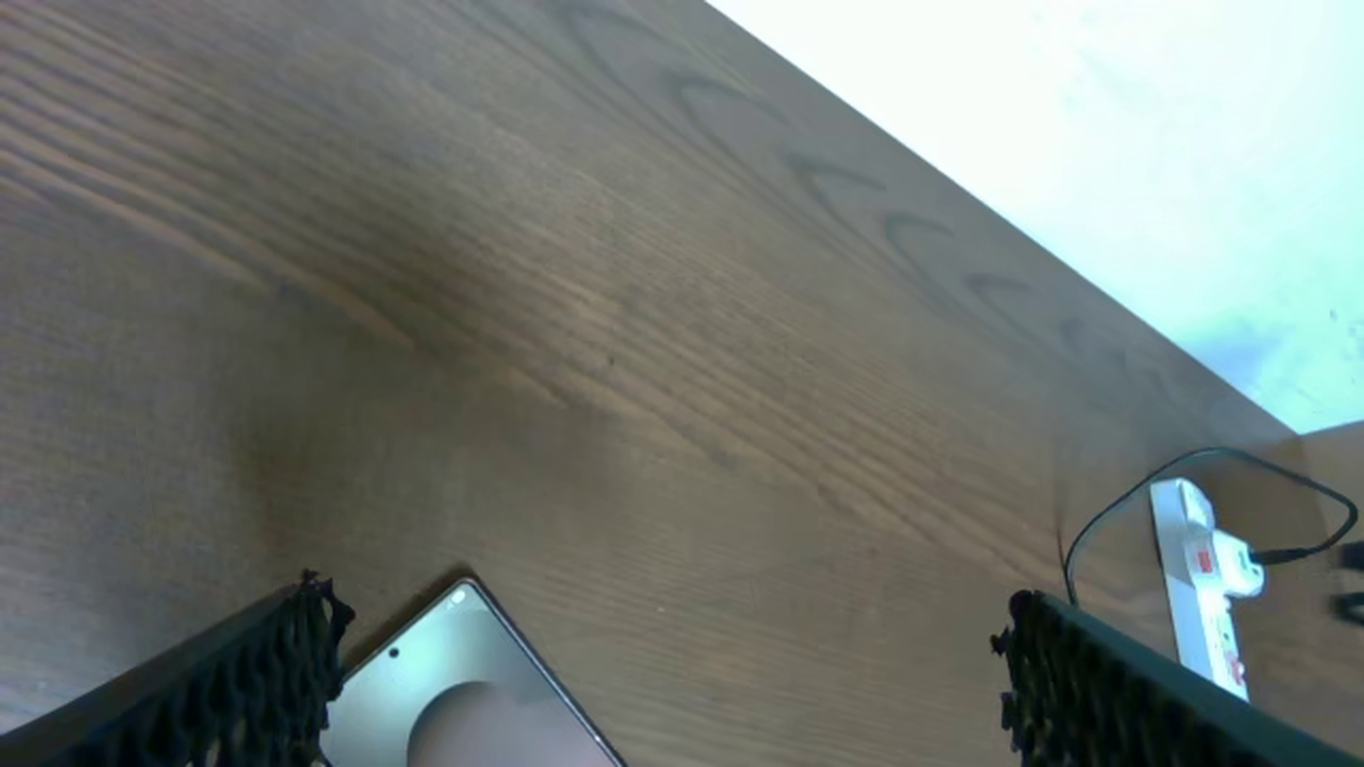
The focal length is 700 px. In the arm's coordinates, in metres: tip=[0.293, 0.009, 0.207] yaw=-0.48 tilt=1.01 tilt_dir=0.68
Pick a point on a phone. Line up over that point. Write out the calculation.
Phone: pixel (452, 702)
Spot straight below the gripper: (370, 670)
Offset right in the image ≈ 0.034 m
Offset up in the image ≈ -0.011 m
Image right, in the arm's axes = (cos(yaw), sin(yaw)) = (cos(-0.48), sin(-0.48)) = (0.887, -0.462)
Image up, in the arm's axes = (-sin(yaw), cos(yaw)) = (0.462, 0.887)
Move = offset right × image right + offset up × image up = 0.034 × (0.887, -0.462) + (-0.011) × (0.462, 0.887) = (0.025, -0.025) m
New position = tip + move = (0.293, 0.009) + (0.025, -0.025) = (0.318, -0.016) m
Distance to move = √(0.025² + (-0.025)²) = 0.035 m
Lined up before the move (within 0.02 m)? 0.035 ≥ 0.02, so no
